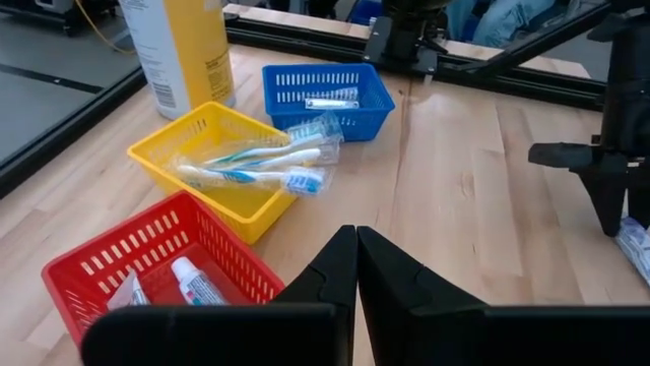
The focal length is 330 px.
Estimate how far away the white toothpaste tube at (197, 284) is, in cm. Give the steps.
Actual size ~ 2.2 cm
Edge pixels: (183, 296), (206, 278)
Size in the image = sqrt((206 - 183)**2 + (296 - 278)**2) = 29 px
Depth = focal length * actual size / size in the image = 330 * 2.2 / 29 = 25.0 cm
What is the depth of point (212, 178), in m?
0.308
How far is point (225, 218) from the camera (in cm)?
27.1
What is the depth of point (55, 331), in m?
0.247
